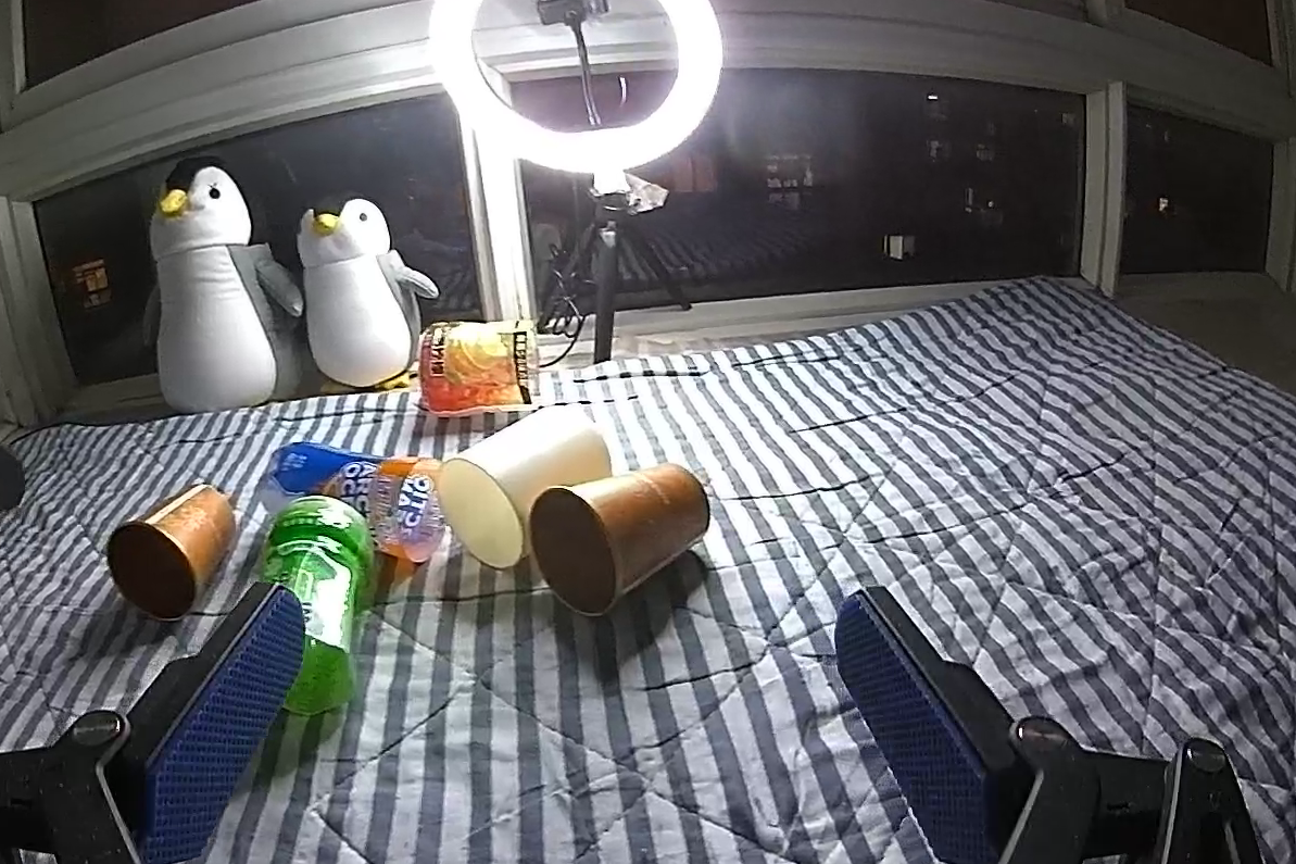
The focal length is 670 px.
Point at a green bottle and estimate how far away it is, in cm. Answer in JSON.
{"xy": [319, 596], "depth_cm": 29.6}
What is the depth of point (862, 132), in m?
0.72
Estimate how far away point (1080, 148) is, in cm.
72.2
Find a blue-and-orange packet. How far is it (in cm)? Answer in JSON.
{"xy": [373, 498], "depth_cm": 38.0}
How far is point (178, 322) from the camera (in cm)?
62.7
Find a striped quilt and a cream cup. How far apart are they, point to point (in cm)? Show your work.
Striped quilt: at (564, 819), depth: about 22.7 cm
Cream cup: at (523, 483), depth: about 36.6 cm
Gap across the image: about 12.1 cm
Depth gap = 36.6 - 22.7 = 13.9 cm
Total distance = sqrt(gap across the image^2 + depth gap^2) = sqrt(12.1^2 + 13.9^2) = 18.4 cm
